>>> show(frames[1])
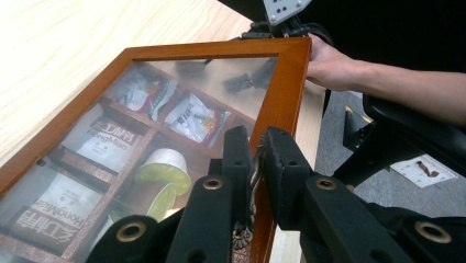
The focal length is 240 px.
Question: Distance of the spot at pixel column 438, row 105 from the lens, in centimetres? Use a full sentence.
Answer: The spot at pixel column 438, row 105 appears at a camera distance of 36.4 cm.

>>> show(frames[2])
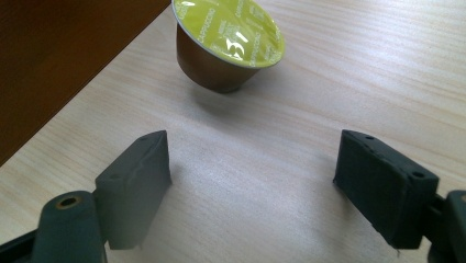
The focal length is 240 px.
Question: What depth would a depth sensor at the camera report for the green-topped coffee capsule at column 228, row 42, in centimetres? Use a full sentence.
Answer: The green-topped coffee capsule at column 228, row 42 is at a depth of 9.6 cm.

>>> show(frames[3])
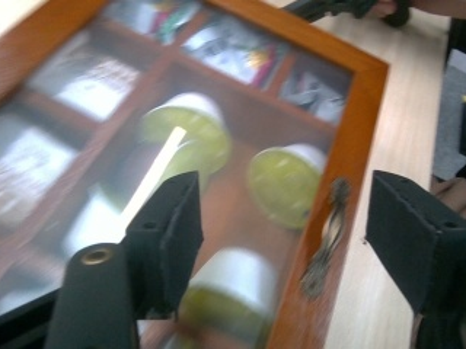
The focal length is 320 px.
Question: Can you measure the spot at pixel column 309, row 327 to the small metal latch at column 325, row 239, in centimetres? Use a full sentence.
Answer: A string stretched from the spot at pixel column 309, row 327 to the small metal latch at column 325, row 239 would measure 4.1 cm.

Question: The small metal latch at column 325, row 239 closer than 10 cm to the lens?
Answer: nope

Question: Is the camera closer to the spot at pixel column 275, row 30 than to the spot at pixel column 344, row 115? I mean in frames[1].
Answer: yep

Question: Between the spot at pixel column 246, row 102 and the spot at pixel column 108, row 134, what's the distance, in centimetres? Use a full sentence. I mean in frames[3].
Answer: Taking depth into account, the spot at pixel column 246, row 102 and the spot at pixel column 108, row 134 are 8.3 cm apart.

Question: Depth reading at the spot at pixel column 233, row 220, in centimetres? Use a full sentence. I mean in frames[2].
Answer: Relative to the camera, the spot at pixel column 233, row 220 sits at a depth of 9.7 cm.

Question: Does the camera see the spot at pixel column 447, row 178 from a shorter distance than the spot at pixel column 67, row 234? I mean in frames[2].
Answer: nope

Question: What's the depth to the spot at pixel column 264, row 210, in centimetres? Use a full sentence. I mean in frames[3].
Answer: The camera's distance to the spot at pixel column 264, row 210 comes out to 17.8 cm.

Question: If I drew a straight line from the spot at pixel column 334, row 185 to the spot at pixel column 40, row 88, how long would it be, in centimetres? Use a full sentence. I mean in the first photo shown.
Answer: The direct distance between the spot at pixel column 334, row 185 and the spot at pixel column 40, row 88 works out to 31.5 cm.

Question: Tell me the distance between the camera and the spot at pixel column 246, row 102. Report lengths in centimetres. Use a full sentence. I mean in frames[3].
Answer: In camera coordinates, the spot at pixel column 246, row 102 has a depth of 19.9 cm.

